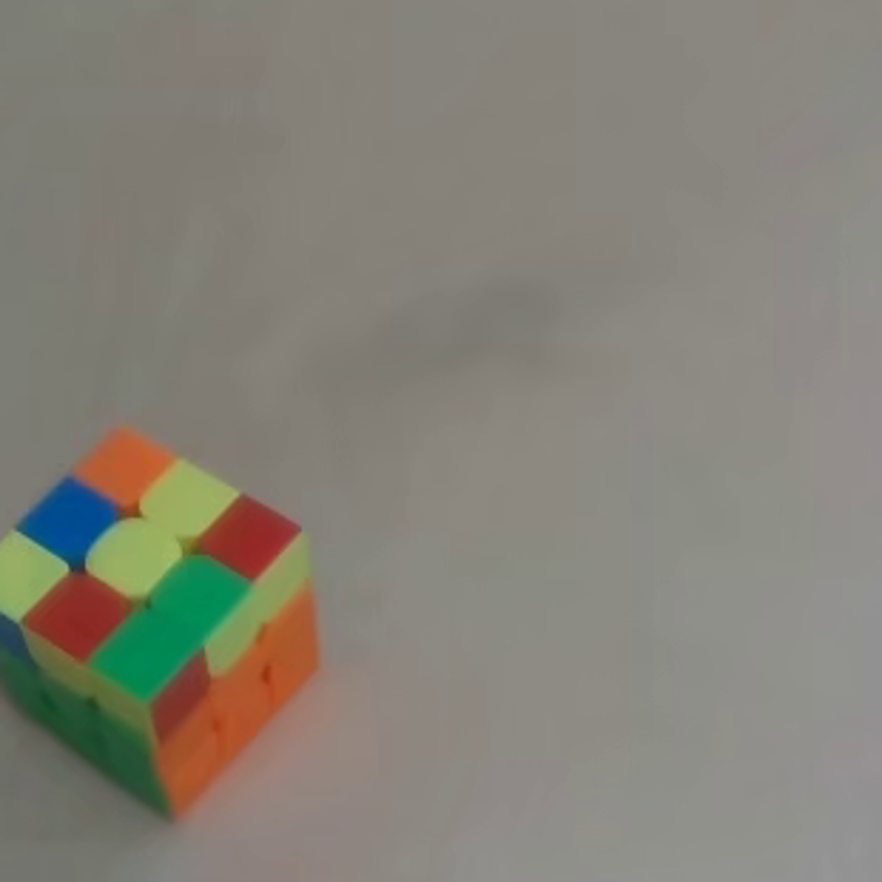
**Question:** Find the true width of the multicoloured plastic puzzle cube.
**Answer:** roughly 7.5 cm

